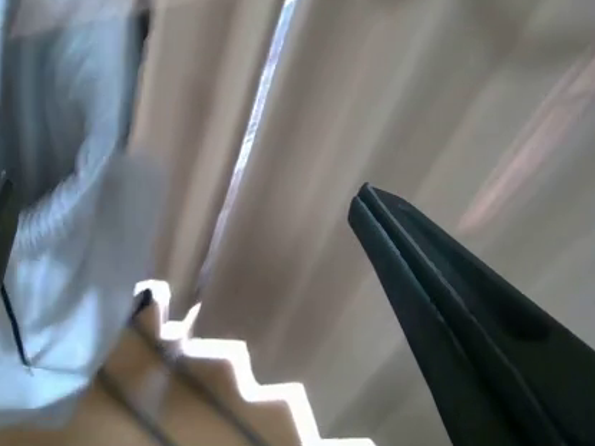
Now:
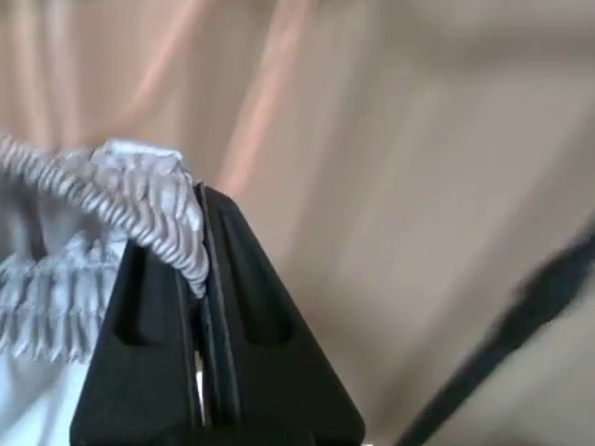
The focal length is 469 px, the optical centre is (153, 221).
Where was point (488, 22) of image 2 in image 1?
out of view
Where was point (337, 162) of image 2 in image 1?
[541, 222]
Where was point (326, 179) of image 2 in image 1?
[520, 236]
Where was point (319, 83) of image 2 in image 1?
[553, 139]
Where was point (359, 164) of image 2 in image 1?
[567, 230]
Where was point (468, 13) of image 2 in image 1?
out of view
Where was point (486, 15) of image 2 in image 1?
out of view
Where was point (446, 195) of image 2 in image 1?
out of view
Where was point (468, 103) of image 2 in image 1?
out of view
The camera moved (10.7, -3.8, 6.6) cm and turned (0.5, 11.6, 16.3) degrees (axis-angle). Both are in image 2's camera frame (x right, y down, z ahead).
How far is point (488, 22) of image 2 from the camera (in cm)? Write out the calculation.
Same point in image 1: out of view, so can't triangulate
Depth by eye ~ 44.9 cm
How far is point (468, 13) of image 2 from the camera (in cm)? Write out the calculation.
Same point in image 1: out of view, so can't triangulate
Depth by eye ~ 45.0 cm
